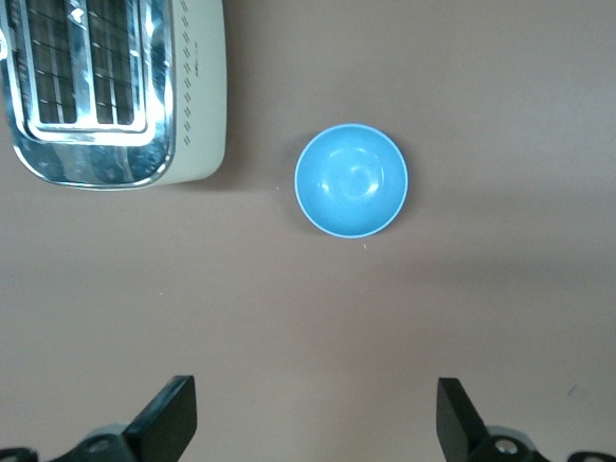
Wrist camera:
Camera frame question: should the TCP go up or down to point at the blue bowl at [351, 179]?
Direction: up.
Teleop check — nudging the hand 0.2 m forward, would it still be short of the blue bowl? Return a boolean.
True
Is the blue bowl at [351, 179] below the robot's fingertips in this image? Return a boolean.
False.
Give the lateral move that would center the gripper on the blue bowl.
Something like 0.023 m right.
